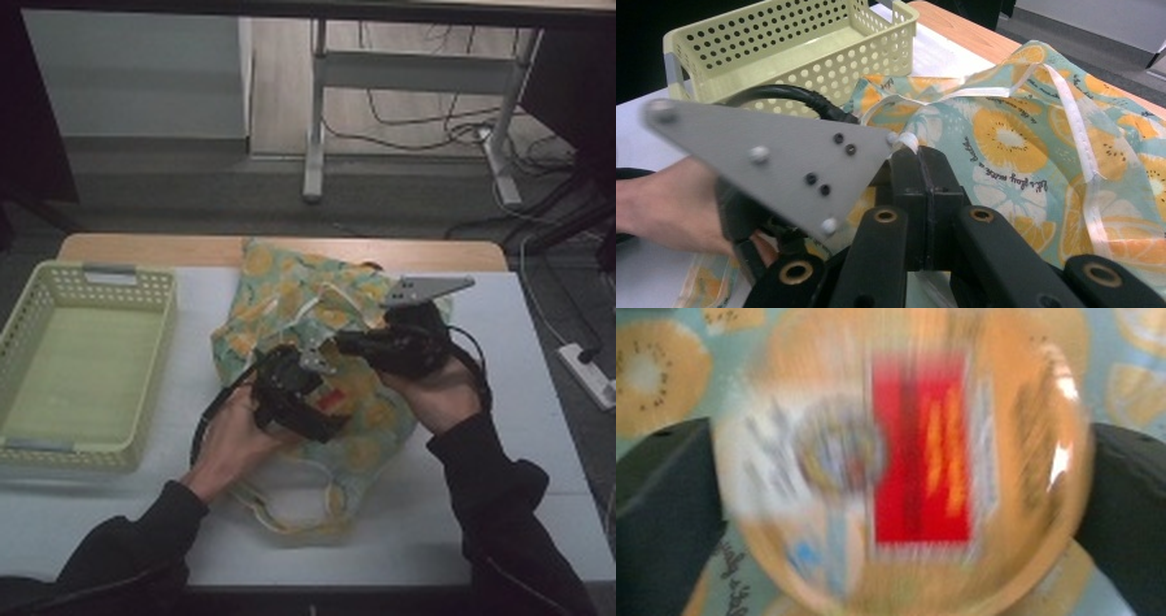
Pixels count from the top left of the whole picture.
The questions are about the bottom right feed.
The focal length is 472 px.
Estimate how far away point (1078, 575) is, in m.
0.118
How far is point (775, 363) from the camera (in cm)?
7.6
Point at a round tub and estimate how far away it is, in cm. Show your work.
Pixel: (904, 469)
Edge pixels: (718, 464), (1091, 464)
Apparent span = 1091 - 718 = 373 px
Physical span ≈ 6.1 cm
Distance from the camera = focal length · physical span / apparent span = 472 · 6.1 / 373 = 7.7 cm
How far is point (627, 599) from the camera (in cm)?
6.8
